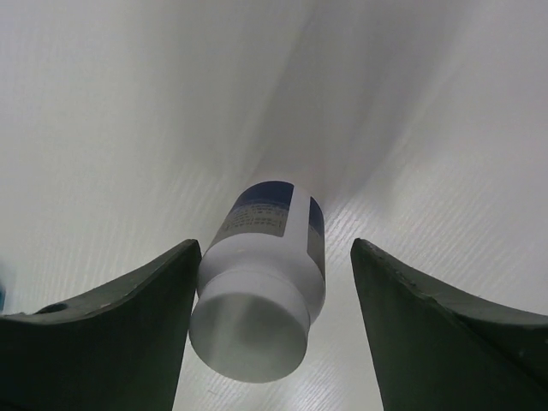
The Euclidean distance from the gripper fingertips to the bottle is 48 millimeters.
